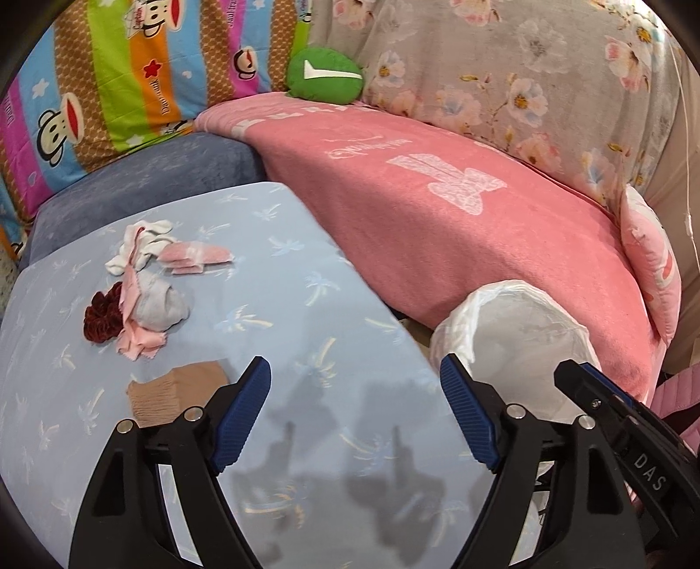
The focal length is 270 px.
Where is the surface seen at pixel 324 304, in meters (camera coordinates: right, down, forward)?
(-0.034, 0.019, 0.286)

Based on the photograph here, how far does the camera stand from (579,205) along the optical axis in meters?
0.594

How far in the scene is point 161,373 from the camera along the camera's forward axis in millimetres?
197

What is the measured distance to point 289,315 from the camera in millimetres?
269

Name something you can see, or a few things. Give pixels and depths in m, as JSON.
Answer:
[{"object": "pink blanket", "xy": [460, 227], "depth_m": 0.391}]

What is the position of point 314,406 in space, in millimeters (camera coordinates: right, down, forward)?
(-35, 100, 209)

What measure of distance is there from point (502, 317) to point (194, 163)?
2.528ft

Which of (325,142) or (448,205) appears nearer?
(448,205)

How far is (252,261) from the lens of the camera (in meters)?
0.316

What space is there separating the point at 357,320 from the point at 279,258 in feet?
0.419

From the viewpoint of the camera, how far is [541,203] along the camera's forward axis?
0.520 m

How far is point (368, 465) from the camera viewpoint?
17.9cm

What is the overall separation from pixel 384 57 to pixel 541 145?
0.715m

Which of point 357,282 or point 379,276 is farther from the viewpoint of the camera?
point 379,276

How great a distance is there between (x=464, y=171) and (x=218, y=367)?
1.997 ft

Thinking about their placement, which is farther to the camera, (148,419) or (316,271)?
(316,271)

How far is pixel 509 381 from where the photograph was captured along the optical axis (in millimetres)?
404

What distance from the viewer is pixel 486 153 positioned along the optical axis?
718 millimetres
